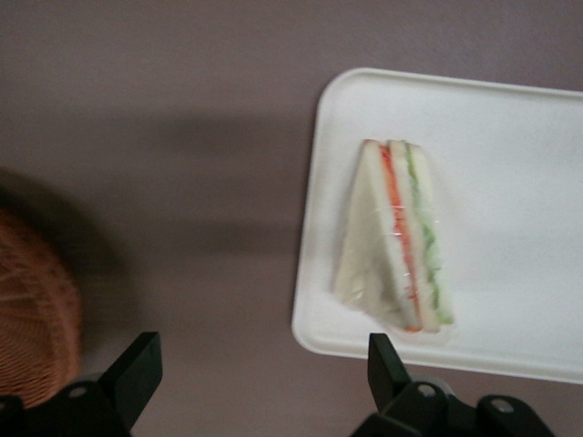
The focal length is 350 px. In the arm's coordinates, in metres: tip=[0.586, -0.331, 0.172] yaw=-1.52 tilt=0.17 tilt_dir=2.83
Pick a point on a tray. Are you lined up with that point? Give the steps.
Tray: pixel (519, 182)
Spot straight below the gripper: (290, 220)
Gap right in the image ≈ 0.197 m
Gap up in the image ≈ 0.037 m
Image right, in the arm's axes = (cos(yaw), sin(yaw)) = (cos(-1.52), sin(-1.52)) = (0.051, -0.999)
Image up, in the arm's axes = (-sin(yaw), cos(yaw)) = (0.999, 0.051)
Move = gap right * image right + gap up * image up = 0.197 * (0.051, -0.999) + 0.037 * (0.999, 0.051) = (0.047, -0.195) m
Goal = tip + move = (0.586, -0.331) + (0.047, -0.195) = (0.633, -0.526) m
Distance to move = sqrt(0.047^2 + (-0.195)^2) = 0.201 m
Lined up (within 0.02 m)? 0.201 >= 0.02, so no
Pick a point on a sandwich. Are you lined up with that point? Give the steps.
Sandwich: pixel (396, 237)
Spot straight below the gripper: (290, 220)
Gap right in the image ≈ 0.080 m
Gap up in the image ≈ 0.011 m, after correcting for the viewing angle (in raw pixels, the point is below the landing spot)
Image right, in the arm's axes = (cos(yaw), sin(yaw)) = (cos(-1.52), sin(-1.52)) = (0.051, -0.999)
Image up, in the arm's axes = (-sin(yaw), cos(yaw)) = (0.999, 0.051)
Move = gap right * image right + gap up * image up = 0.080 * (0.051, -0.999) + 0.011 * (0.999, 0.051) = (0.015, -0.079) m
Goal = tip + move = (0.586, -0.331) + (0.015, -0.079) = (0.601, -0.410) m
Distance to move = sqrt(0.015^2 + (-0.079)^2) = 0.080 m
Lined up (within 0.02 m)? 0.080 >= 0.02, so no
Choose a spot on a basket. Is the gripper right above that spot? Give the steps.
Basket: pixel (32, 319)
Spot straight below the gripper: (290, 220)
Gap right in the image ≈ -0.266 m
Gap up in the image ≈ -0.105 m
Image right, in the arm's axes = (cos(yaw), sin(yaw)) = (cos(-1.52), sin(-1.52)) = (0.051, -0.999)
Image up, in the arm's axes = (-sin(yaw), cos(yaw)) = (0.999, 0.051)
Move = gap right * image right + gap up * image up = -0.266 * (0.051, -0.999) + (-0.105) * (0.999, 0.051) = (-0.118, 0.260) m
Goal = tip + move = (0.586, -0.331) + (-0.118, 0.260) = (0.468, -0.071) m
Distance to move = sqrt((-0.118)^2 + 0.260^2) = 0.286 m
Lined up (within 0.02 m)? 0.286 >= 0.02, so no
